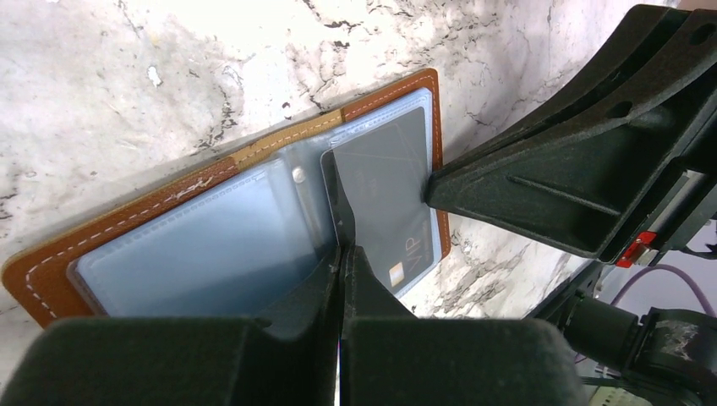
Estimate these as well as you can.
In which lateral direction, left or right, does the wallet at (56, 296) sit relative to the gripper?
left
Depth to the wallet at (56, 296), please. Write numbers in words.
four inches
